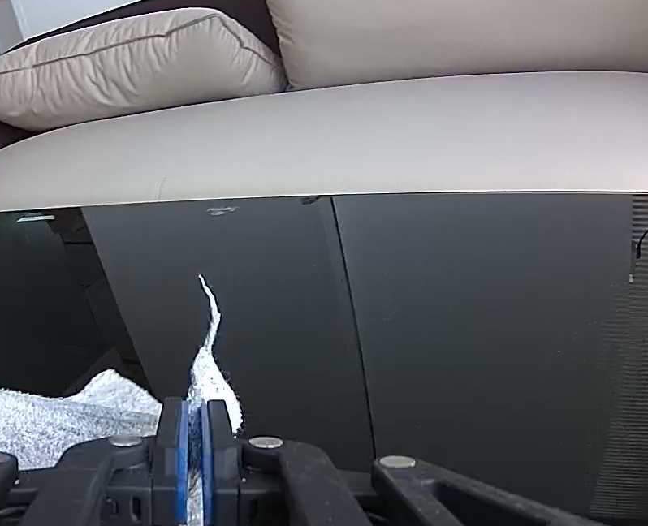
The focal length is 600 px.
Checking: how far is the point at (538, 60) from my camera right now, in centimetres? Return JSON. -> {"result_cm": 112.3}
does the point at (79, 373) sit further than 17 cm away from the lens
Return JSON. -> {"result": true}
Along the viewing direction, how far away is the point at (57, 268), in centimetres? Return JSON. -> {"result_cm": 59.8}
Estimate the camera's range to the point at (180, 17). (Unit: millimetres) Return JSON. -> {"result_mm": 1262}
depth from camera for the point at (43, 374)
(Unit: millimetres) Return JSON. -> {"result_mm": 418}
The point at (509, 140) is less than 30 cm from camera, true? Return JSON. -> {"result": false}
